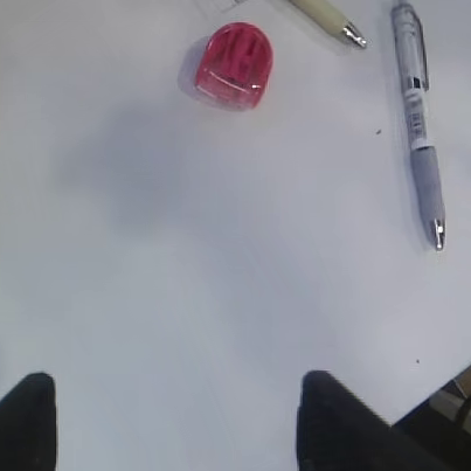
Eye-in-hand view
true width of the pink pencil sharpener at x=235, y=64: 0.035 m
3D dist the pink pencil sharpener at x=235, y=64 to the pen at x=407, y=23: 0.103 m
